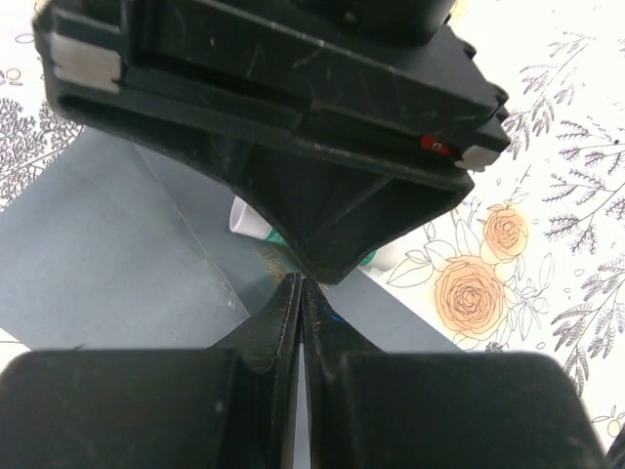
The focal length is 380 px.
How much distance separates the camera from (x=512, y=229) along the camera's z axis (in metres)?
0.203

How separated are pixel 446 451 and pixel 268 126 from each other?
6.7 centimetres

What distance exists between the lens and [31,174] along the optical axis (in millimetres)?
162

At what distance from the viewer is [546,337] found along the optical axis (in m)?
0.197

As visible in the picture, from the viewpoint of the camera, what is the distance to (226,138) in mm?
89

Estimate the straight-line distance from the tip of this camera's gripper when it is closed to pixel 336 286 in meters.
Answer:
0.035

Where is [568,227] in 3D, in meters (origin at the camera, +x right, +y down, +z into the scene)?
(0.147, -0.006, 0.210)

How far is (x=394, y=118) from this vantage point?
75 millimetres

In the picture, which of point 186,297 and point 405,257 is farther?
point 405,257

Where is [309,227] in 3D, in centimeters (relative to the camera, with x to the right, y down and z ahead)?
(0.1, -0.4, 13.1)

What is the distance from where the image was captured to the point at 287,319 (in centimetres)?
9.6

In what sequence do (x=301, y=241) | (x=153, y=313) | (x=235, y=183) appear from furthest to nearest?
1. (x=153, y=313)
2. (x=301, y=241)
3. (x=235, y=183)

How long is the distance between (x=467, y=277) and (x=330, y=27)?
0.526 ft

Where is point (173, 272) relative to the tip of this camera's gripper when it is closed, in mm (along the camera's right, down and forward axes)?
(-56, -3, 17)

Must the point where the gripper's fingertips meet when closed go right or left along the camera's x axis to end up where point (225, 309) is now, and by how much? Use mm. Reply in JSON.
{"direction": "left", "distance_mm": 34}

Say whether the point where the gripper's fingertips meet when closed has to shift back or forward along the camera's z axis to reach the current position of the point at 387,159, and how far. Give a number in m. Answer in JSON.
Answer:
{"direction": "back", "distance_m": 0.059}

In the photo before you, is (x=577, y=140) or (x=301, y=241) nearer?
(x=301, y=241)

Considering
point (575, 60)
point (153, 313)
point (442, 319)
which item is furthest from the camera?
point (575, 60)

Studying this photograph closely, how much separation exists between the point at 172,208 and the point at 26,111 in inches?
2.96

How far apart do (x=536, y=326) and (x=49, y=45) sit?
0.225 m

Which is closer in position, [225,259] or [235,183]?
[235,183]

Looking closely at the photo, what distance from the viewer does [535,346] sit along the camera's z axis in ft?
0.640

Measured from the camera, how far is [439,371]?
0.032 metres

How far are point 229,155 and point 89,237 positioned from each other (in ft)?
0.343

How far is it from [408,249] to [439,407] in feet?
0.541

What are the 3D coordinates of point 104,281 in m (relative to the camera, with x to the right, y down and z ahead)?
(-0.084, 0.018, 0.161)

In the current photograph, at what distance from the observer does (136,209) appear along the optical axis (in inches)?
6.60
